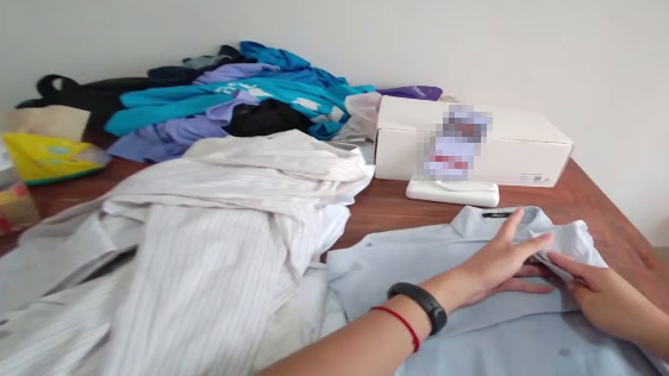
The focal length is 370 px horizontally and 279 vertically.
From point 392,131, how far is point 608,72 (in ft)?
2.773

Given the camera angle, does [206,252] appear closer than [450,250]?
Yes

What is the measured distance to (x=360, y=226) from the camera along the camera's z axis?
20.81 inches

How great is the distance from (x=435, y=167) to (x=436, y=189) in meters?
0.051

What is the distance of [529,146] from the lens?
0.566 meters

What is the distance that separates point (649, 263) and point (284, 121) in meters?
0.706

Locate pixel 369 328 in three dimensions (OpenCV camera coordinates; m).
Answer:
(0.029, 0.149, 0.315)

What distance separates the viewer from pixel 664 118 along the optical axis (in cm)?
92.9

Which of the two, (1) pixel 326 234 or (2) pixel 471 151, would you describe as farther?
(2) pixel 471 151

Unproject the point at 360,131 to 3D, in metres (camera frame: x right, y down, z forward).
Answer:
(0.050, -0.151, 0.768)

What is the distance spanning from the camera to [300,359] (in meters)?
0.299

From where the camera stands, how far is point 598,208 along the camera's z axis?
1.792ft

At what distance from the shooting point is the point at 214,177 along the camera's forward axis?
1.616 feet

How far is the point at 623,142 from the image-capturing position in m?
1.031

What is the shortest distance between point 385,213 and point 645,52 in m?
1.020

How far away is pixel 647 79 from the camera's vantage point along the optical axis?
2.818 ft

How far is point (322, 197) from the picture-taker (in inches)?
20.17

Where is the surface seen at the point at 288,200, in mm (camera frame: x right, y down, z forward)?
(-46, 17, 474)

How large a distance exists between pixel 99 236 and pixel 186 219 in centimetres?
6.0

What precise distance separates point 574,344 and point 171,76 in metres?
0.921

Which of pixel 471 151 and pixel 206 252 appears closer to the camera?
pixel 206 252

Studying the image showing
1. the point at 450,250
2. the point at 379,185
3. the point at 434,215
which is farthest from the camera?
the point at 379,185

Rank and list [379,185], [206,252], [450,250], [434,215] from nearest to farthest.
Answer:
[206,252], [450,250], [434,215], [379,185]
